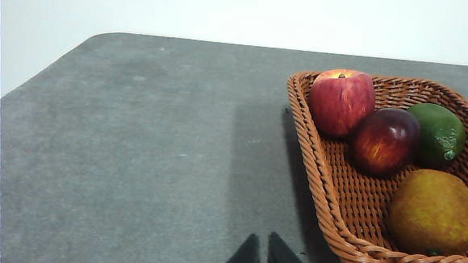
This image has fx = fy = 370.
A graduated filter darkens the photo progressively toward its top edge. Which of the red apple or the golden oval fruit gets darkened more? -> the red apple
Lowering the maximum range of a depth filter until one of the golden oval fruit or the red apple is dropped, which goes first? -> the red apple
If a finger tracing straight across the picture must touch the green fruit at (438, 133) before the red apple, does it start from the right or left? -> right
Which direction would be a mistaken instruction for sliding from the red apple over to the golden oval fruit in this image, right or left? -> left
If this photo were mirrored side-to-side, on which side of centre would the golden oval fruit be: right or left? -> left
